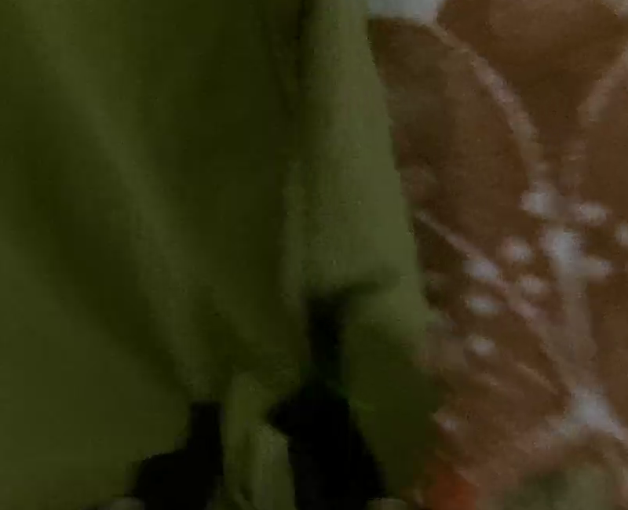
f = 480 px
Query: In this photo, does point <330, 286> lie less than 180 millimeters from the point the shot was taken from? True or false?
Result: True
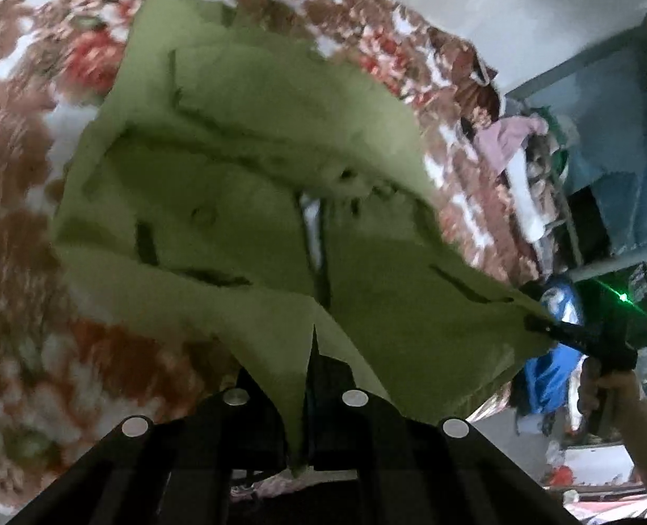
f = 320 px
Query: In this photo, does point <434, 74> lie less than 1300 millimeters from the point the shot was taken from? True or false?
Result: True
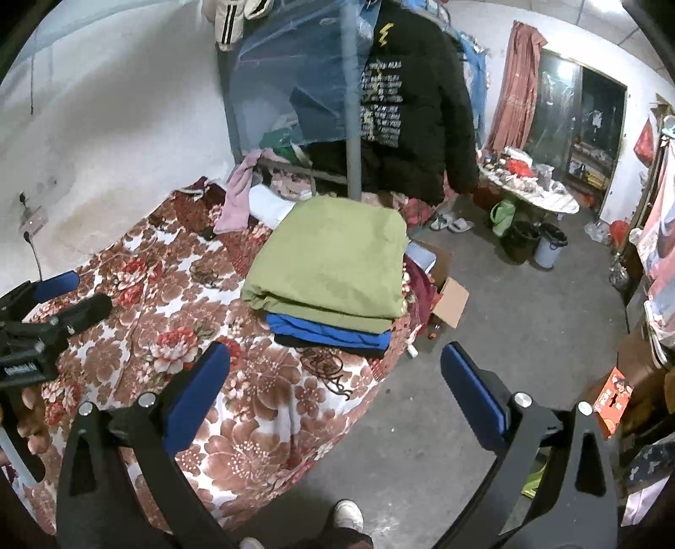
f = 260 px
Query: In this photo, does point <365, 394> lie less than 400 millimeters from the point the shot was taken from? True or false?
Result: False
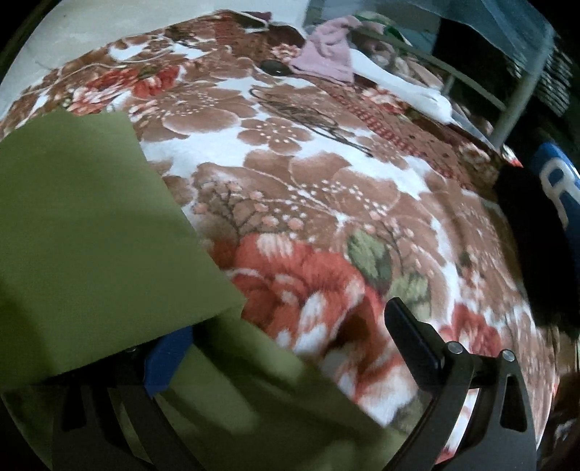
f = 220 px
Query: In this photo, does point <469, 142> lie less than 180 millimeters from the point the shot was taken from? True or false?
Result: False
